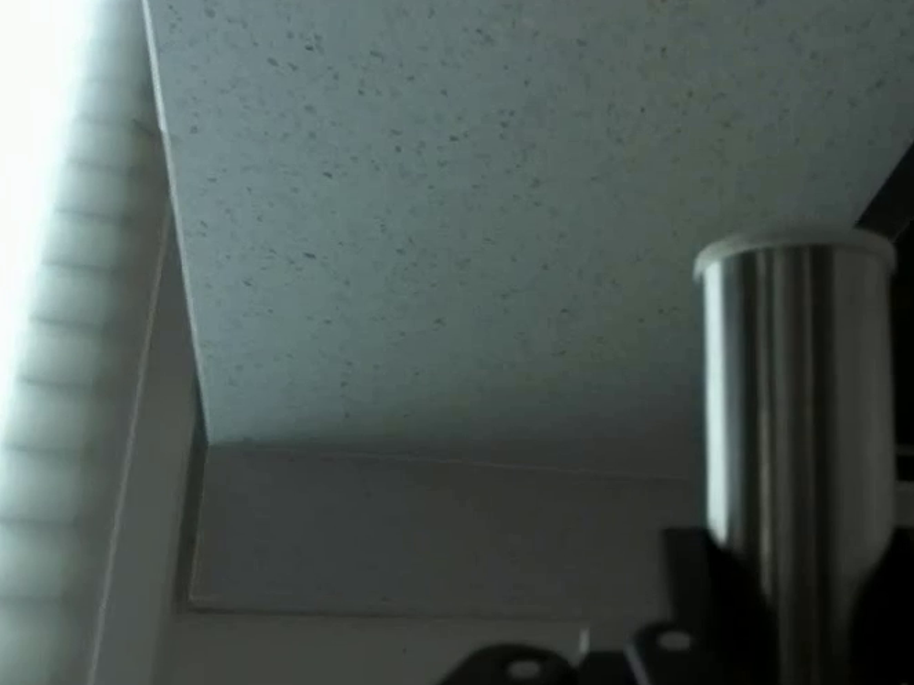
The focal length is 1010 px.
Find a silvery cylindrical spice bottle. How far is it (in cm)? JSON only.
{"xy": [801, 392], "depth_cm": 15.2}
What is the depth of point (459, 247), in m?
0.480
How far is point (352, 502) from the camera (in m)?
0.634
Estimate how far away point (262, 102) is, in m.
0.397
